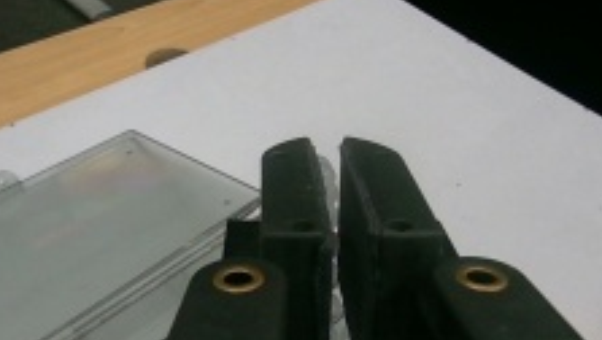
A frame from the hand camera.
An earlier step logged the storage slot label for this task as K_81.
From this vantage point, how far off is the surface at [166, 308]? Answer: The camera is 11.4 inches from the surface at [166, 308].
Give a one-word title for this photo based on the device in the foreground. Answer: Gripper
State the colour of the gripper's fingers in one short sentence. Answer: The gripper's fingers are black.
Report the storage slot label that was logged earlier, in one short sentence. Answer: The logged storage slot label was K_81.
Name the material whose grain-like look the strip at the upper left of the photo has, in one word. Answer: Wood
